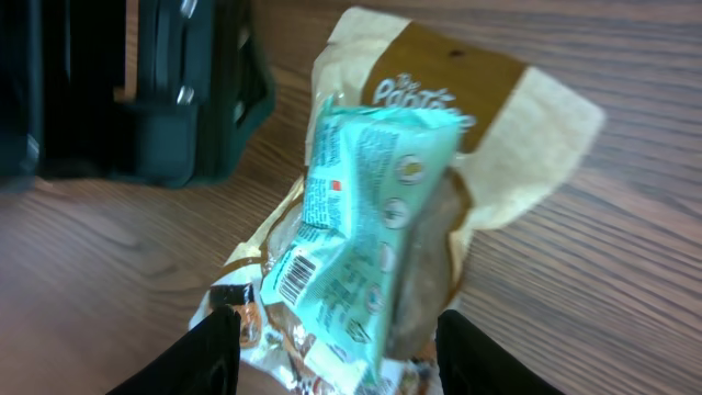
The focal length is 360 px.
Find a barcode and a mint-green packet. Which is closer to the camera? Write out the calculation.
Barcode: pixel (298, 275), depth ≈ 18.6 cm
Mint-green packet: pixel (384, 149), depth ≈ 16.0 cm
Depths: 16.0 < 18.6
Closer to the camera: mint-green packet
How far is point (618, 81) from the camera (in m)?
0.176
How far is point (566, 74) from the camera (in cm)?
18.3
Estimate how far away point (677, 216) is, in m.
0.168
